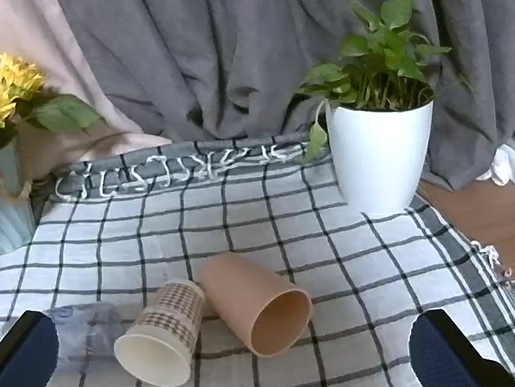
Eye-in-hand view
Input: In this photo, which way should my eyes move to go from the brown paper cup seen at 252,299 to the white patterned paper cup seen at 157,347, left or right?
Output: left
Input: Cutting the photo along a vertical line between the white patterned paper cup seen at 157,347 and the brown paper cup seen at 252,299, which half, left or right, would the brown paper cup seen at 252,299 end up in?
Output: right
